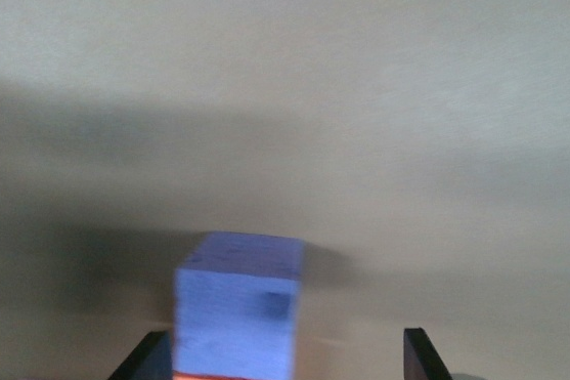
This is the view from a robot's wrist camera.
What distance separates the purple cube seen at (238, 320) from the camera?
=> 203mm
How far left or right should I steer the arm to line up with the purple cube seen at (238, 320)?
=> left: 28mm
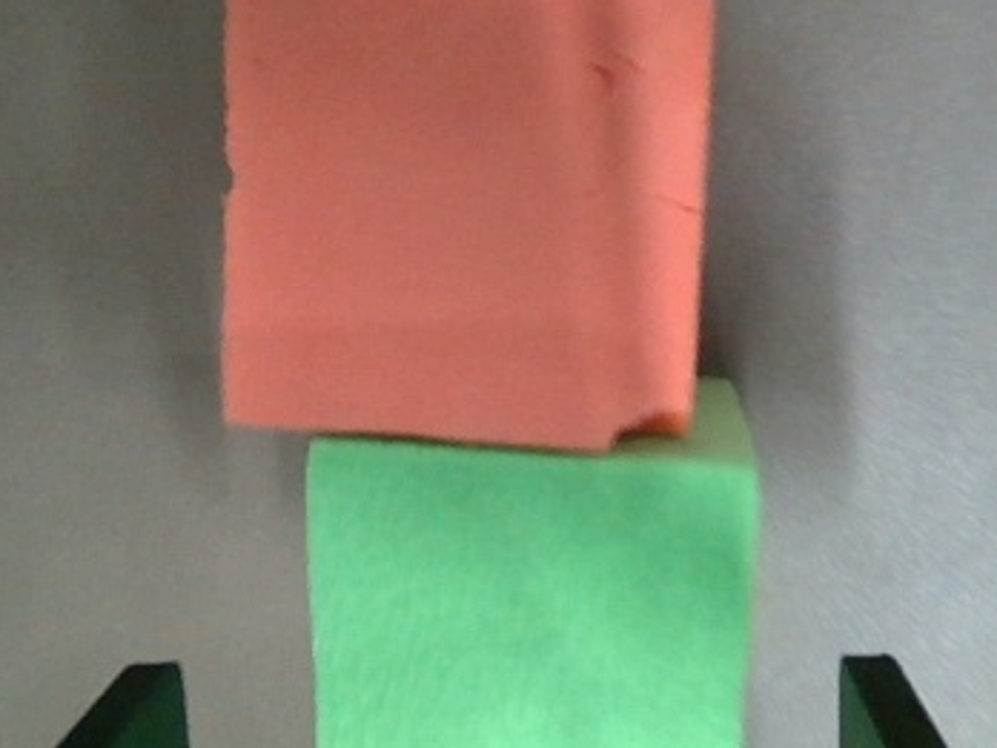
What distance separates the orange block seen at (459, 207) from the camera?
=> 140mm
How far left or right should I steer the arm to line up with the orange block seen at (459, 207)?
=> left: 6mm
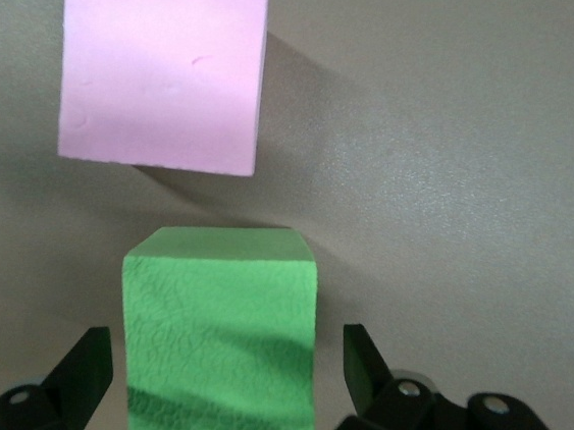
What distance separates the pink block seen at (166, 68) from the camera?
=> 116mm
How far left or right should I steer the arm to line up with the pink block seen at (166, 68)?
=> left: 15mm
